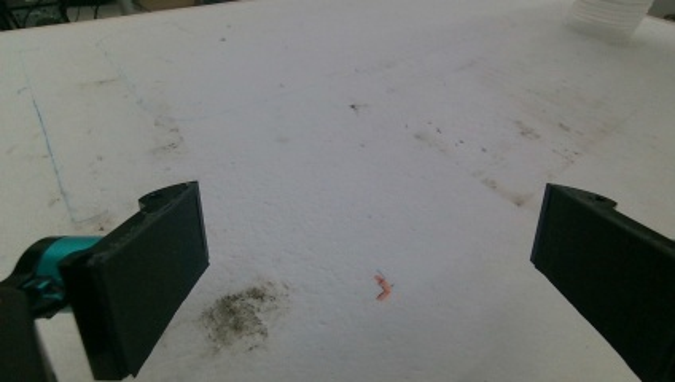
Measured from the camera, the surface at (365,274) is 14 cm away.
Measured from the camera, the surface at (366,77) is 27 cm away.
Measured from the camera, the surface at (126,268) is 6 cm away.
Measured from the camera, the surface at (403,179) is 19 cm away.
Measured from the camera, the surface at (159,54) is 28 cm away.
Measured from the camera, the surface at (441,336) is 13 cm away.
